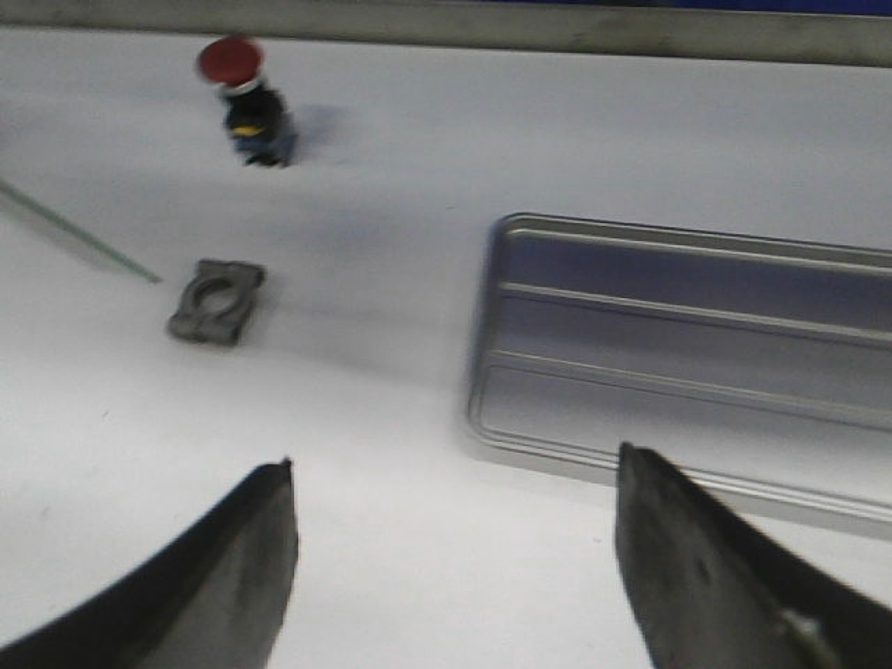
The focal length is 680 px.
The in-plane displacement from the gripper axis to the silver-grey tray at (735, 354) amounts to 0.15 m to the right and 0.07 m down.
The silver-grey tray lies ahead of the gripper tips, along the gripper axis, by 0.23 m.
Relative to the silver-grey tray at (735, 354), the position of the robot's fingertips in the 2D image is lower.
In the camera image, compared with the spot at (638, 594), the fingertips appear higher.
